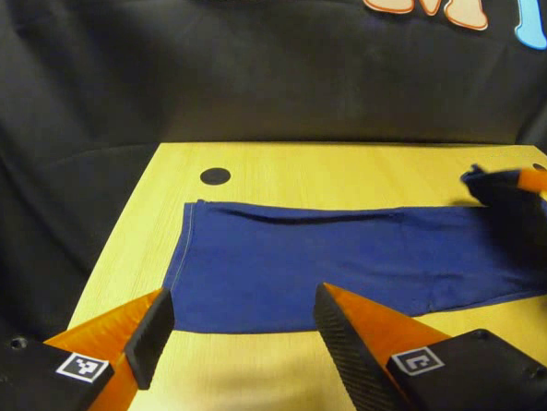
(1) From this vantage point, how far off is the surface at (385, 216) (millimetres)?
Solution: roughly 406 mm
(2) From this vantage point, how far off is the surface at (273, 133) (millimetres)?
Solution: roughly 572 mm
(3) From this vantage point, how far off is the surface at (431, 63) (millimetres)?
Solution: roughly 484 mm
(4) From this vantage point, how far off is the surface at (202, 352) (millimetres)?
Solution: roughly 256 mm
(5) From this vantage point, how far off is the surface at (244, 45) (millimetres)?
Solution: roughly 429 mm
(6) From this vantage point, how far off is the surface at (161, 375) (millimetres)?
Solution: roughly 230 mm
